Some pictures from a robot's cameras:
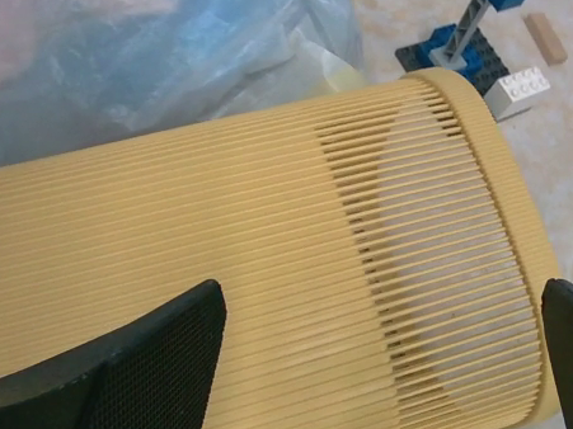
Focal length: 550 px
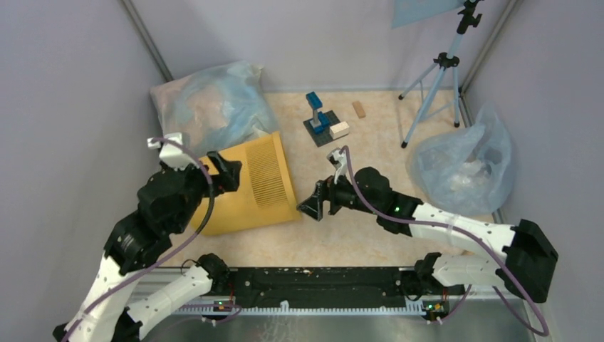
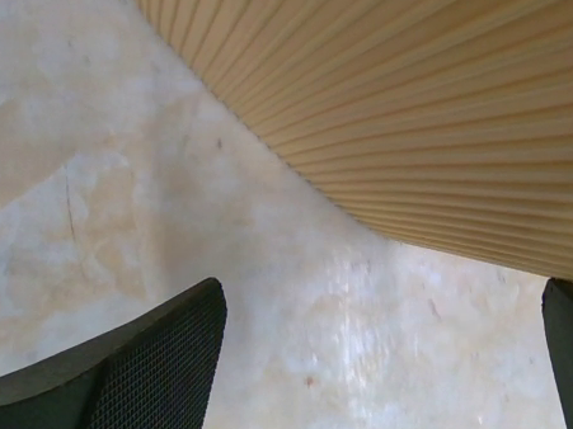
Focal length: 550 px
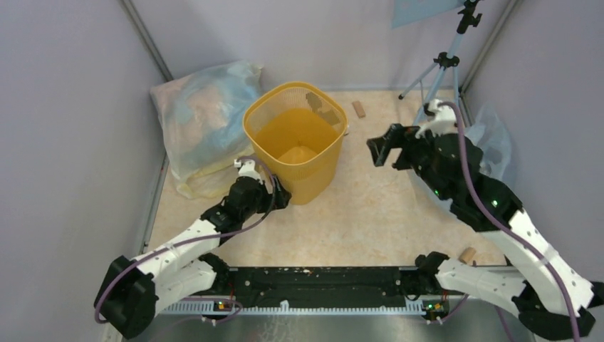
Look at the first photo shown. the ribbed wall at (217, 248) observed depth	27.9 centimeters
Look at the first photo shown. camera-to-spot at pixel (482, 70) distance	63.4 centimeters
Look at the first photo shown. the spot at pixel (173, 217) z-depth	28.8 centimeters
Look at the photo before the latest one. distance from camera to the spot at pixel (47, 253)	19.3 centimeters
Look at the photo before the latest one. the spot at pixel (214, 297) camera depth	14.0 centimeters
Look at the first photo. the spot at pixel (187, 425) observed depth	12.5 centimeters
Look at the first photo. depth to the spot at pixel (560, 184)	59.9 centimeters
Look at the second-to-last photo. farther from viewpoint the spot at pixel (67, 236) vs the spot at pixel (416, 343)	the spot at pixel (416, 343)
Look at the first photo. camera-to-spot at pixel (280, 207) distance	28.6 centimeters
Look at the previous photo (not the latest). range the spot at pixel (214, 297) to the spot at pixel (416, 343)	12.3 centimeters
